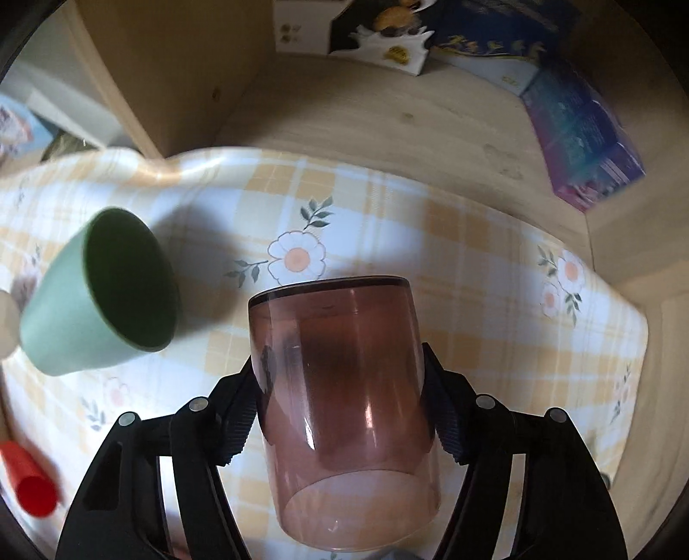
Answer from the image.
distance from camera to the spot at (317,213)? Approximately 14.9 cm.
What is the depth value of the spot at (334,496)? Approximately 6.6 cm.
I'd like the distance from the camera to the spot at (269,452). Approximately 8.2 cm.
How much deeper does the spot at (443,102) sit in the image than the spot at (254,416)? Approximately 12.9 cm.
Could you work out the distance between the spot at (269,452) and the spot at (254,416)? Approximately 1.6 cm.
Give the depth of the spot at (430,396) relative to the camera. Approximately 8.9 cm.
